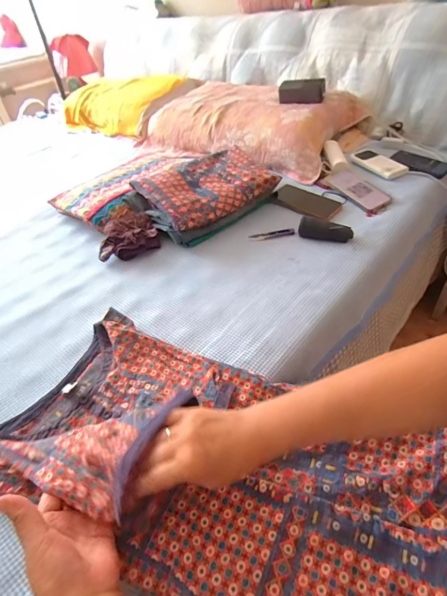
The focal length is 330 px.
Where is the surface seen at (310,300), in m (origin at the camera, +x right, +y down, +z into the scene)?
(0.161, 0.005, 0.611)

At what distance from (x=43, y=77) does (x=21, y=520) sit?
279.7cm

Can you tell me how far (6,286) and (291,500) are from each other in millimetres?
679

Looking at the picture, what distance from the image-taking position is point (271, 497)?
375 millimetres

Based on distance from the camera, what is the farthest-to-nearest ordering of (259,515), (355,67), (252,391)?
(355,67) → (252,391) → (259,515)

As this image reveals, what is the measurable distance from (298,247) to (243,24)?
1.08 meters

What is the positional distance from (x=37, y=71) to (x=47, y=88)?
0.11 meters

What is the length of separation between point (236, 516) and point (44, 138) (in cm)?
173.7

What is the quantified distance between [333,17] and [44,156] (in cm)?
120.8

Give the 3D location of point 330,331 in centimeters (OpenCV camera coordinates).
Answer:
(21.0, 6.5, 65.4)

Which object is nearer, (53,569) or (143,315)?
(53,569)

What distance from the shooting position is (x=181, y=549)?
0.34m

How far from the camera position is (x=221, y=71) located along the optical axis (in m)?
1.36

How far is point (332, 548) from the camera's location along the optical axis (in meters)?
0.34

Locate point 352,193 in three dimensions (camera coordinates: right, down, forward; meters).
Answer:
(0.314, -0.254, 0.813)

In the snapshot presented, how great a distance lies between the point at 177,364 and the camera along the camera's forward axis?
510mm

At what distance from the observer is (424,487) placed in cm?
35.9

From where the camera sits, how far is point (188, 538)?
352 millimetres

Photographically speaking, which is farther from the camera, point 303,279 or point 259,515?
point 303,279

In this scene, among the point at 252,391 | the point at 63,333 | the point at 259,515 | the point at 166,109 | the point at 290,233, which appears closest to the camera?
the point at 259,515

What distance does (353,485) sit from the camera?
1.241ft

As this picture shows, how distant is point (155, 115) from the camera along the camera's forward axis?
3.880 feet
